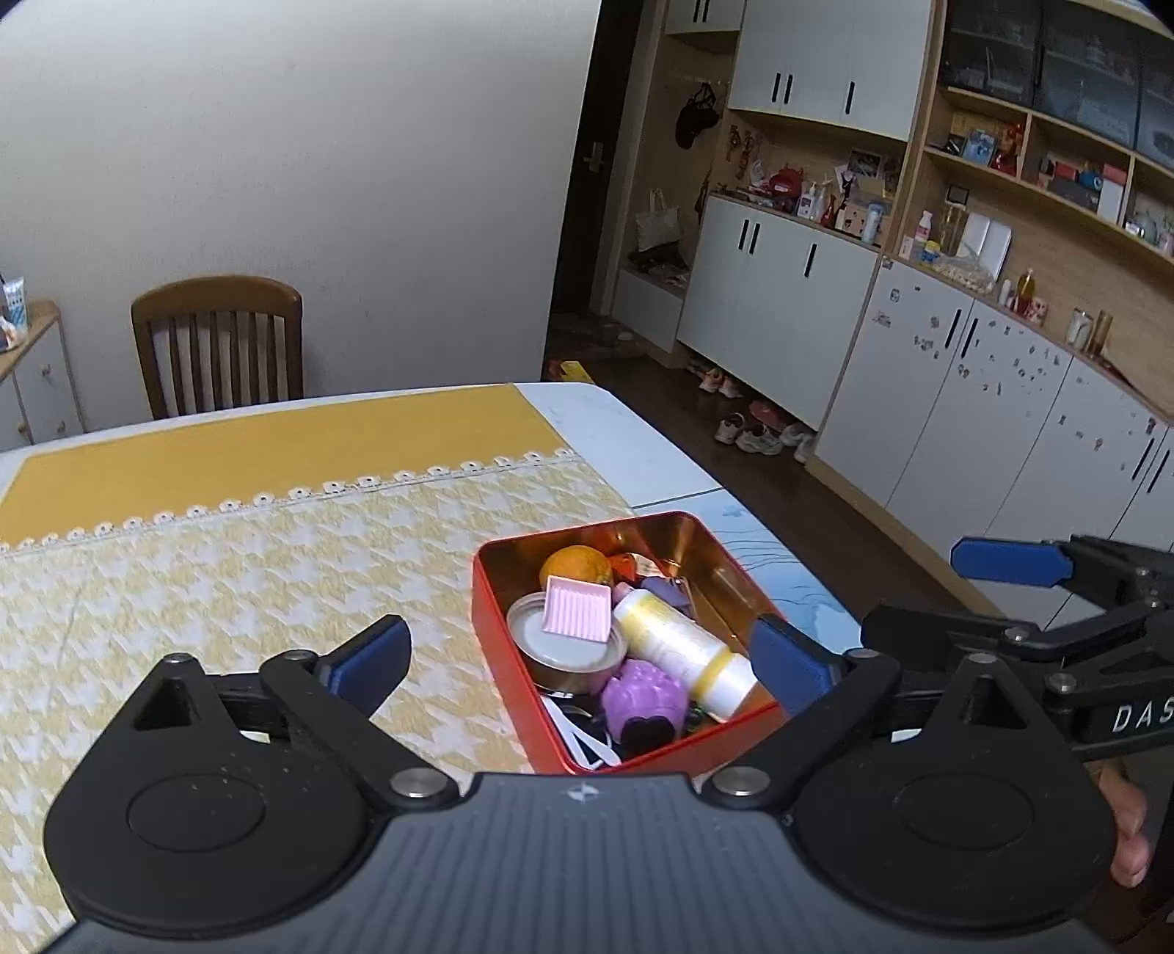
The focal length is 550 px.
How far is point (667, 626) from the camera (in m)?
0.35
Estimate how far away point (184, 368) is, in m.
1.01
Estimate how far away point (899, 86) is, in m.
1.36
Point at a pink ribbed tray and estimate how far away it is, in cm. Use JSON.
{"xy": [577, 610], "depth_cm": 34.8}
